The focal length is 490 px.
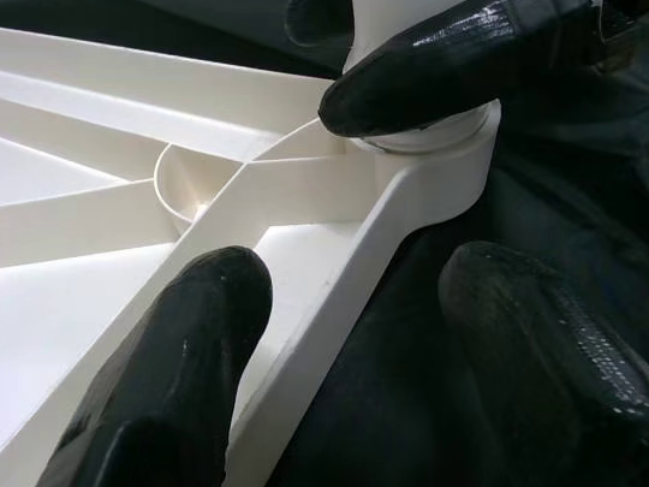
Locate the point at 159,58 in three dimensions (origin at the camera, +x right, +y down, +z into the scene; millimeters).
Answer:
(-76, -85, 222)

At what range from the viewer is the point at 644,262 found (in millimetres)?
166

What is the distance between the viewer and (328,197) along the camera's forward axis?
17.8 cm

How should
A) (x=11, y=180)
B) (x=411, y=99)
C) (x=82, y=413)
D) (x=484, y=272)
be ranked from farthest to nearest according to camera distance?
(x=11, y=180) → (x=411, y=99) → (x=484, y=272) → (x=82, y=413)

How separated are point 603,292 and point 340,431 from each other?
9.6 cm

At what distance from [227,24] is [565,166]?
0.657 feet

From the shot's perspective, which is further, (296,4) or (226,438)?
(296,4)

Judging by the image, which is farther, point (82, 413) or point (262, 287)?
point (262, 287)

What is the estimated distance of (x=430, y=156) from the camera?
152 millimetres

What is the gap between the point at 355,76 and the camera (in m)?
0.127

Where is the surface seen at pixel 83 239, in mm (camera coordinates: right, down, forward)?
(-95, -1, 190)

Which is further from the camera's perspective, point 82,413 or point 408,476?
point 408,476

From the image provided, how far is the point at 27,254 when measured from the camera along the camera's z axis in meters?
0.197

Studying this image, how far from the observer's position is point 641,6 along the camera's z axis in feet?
0.401

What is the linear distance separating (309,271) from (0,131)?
0.696 ft

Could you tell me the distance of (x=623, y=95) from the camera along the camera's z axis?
8.03 inches

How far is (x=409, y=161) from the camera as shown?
0.153m

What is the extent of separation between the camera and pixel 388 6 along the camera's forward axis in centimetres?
12.9

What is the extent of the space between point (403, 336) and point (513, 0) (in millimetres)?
99

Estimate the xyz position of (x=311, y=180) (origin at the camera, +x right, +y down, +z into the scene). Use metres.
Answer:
(-0.004, -0.022, 0.173)

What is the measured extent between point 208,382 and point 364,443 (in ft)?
0.292

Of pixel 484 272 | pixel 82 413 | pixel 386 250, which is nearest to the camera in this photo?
pixel 82 413

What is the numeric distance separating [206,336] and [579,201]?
0.531 ft
